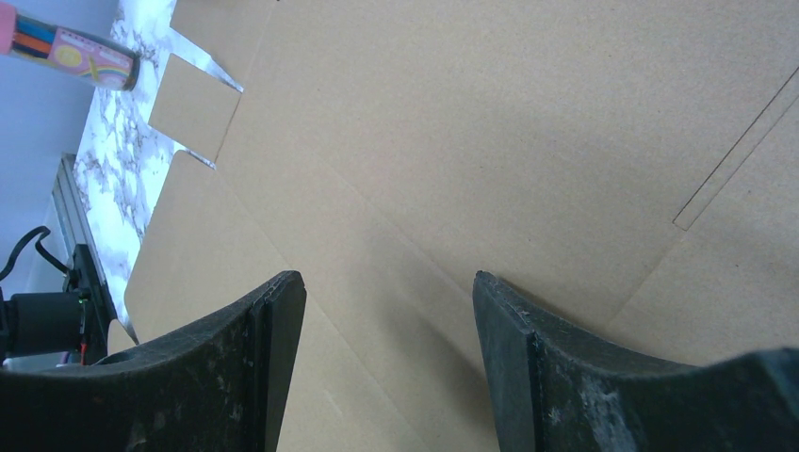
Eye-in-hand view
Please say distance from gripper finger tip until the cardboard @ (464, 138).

approx 6.4 centimetres

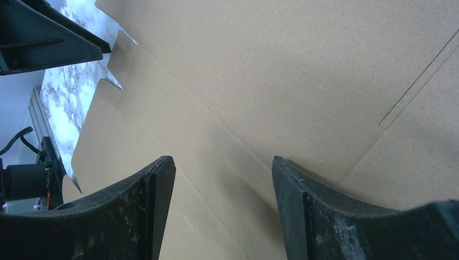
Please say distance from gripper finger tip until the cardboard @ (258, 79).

approx 6.3 centimetres

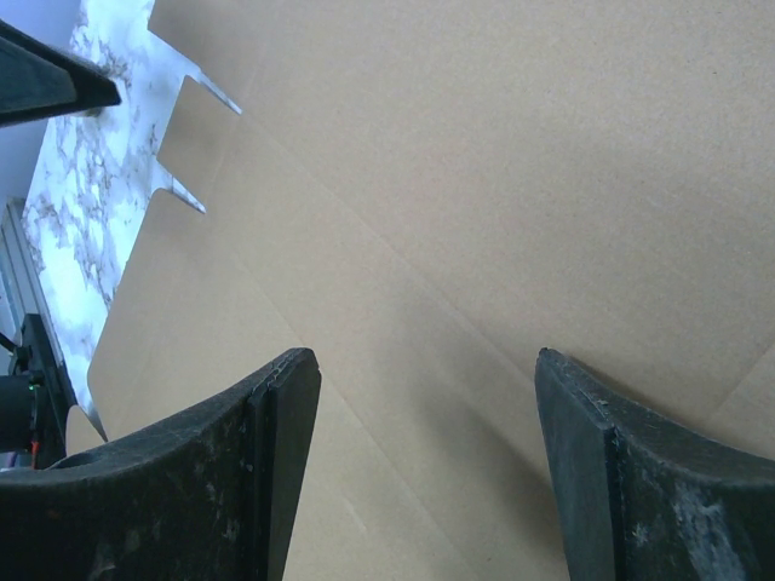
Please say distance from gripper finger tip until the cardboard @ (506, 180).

approx 6.3 centimetres

